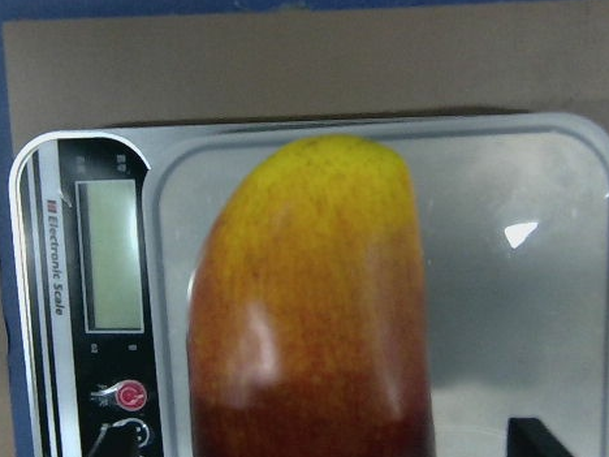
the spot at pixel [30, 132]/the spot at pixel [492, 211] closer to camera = The spot at pixel [492, 211]
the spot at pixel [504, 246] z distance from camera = 189 millimetres
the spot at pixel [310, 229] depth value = 145 millimetres
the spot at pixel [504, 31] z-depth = 216 millimetres
